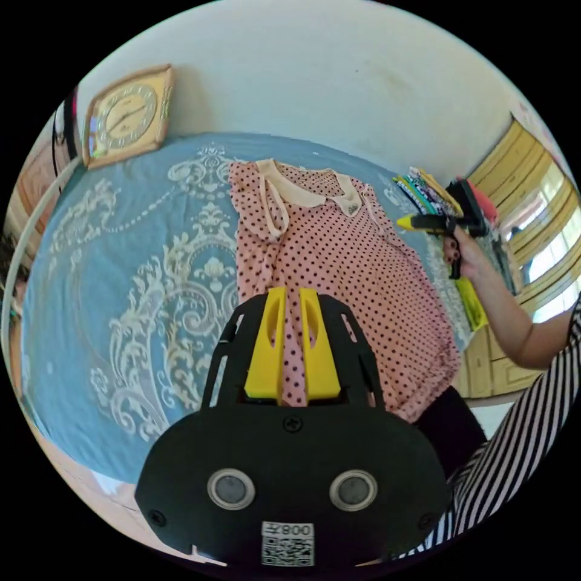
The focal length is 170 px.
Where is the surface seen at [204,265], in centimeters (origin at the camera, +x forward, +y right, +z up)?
(25.2, -14.4, 4.9)

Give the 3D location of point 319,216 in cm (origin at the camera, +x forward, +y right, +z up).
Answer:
(36.7, 6.1, 18.4)

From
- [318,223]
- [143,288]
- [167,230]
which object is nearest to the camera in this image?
[143,288]

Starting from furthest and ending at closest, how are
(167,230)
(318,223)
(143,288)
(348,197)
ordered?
(348,197), (318,223), (167,230), (143,288)

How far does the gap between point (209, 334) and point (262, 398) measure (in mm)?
185

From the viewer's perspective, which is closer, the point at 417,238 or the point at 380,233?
the point at 380,233

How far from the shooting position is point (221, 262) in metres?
0.26

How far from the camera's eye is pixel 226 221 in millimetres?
296

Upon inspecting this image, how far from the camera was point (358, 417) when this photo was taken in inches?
1.86

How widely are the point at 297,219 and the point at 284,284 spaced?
16.2cm

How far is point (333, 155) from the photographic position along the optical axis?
57.3cm

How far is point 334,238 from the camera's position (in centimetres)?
35.0

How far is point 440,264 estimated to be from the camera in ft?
1.65

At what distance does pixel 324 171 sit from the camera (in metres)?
0.46

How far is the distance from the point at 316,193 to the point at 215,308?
0.39 m

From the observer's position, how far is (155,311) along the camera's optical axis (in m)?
0.20

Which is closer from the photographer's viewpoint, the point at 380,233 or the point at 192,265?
the point at 192,265

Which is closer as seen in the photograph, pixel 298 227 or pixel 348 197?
pixel 298 227

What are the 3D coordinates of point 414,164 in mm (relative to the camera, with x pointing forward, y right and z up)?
(732, 796, 856)

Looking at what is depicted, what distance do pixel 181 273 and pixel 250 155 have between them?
17.53 inches

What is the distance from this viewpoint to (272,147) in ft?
1.52

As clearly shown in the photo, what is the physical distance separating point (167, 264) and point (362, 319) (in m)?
0.35

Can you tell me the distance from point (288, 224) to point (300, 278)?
124mm
